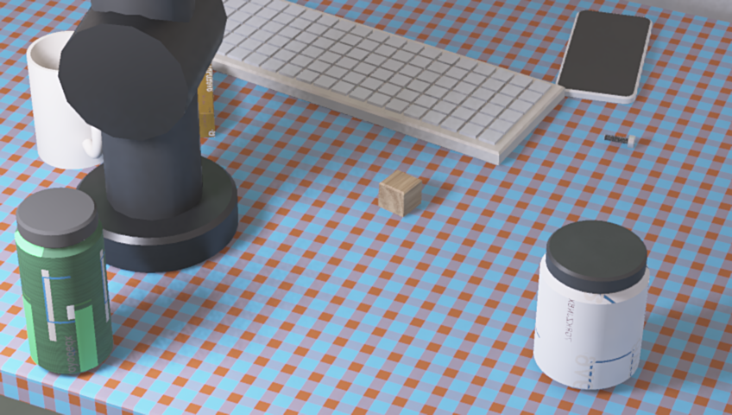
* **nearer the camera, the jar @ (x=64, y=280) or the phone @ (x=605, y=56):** The jar
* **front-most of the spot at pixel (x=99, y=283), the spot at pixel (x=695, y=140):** The spot at pixel (x=99, y=283)
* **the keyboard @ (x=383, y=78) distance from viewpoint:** 1.68 m
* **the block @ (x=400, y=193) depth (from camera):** 1.52 m
